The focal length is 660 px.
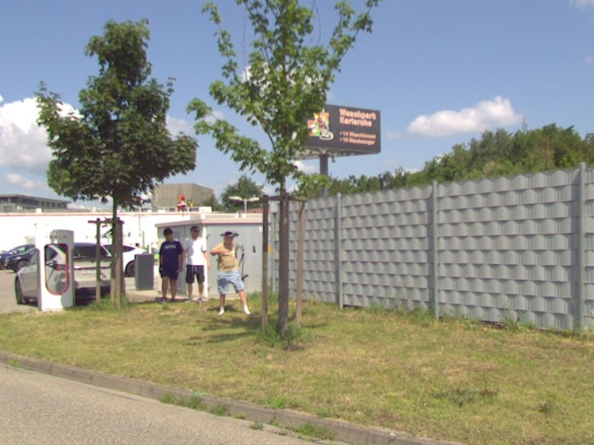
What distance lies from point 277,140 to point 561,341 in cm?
426

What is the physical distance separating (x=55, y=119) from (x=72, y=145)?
1.85 ft

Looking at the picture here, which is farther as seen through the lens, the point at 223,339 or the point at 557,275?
the point at 223,339

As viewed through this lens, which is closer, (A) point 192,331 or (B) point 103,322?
(A) point 192,331

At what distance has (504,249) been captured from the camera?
924 centimetres

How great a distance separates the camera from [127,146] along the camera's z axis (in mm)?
12255

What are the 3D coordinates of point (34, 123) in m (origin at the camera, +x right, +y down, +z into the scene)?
(-4.93, -1.82, 12.44)

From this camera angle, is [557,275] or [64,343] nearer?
[557,275]

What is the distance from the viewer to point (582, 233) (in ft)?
26.9

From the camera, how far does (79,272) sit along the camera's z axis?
15155 millimetres

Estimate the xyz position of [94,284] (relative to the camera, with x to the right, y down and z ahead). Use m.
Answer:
(-4.03, 1.21, 13.07)

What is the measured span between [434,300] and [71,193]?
6.97 m

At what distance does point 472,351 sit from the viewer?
7700 mm

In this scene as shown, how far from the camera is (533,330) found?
863 centimetres

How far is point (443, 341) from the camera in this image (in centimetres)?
851

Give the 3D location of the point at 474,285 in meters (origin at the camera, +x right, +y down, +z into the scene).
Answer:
(2.59, 0.90, 9.67)

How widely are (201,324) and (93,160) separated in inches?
144

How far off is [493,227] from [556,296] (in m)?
1.37

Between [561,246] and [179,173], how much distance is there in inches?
281

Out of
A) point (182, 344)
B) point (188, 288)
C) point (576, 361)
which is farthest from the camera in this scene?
point (188, 288)

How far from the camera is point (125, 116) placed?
12658mm

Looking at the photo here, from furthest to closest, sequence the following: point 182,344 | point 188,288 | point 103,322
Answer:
point 188,288
point 103,322
point 182,344

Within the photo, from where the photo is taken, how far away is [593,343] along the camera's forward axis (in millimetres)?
7658
